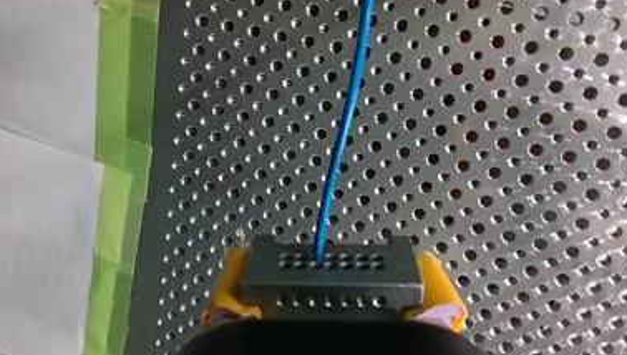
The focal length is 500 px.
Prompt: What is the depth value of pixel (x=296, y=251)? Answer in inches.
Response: 5 inches

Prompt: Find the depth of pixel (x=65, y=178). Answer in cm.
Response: 43 centimetres

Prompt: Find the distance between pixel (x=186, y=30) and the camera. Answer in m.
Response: 0.37 metres

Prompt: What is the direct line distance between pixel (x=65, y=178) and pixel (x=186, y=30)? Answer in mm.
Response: 171 millimetres

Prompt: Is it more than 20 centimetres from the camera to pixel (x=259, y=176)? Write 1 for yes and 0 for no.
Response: 1

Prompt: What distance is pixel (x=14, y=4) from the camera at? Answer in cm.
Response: 41 centimetres

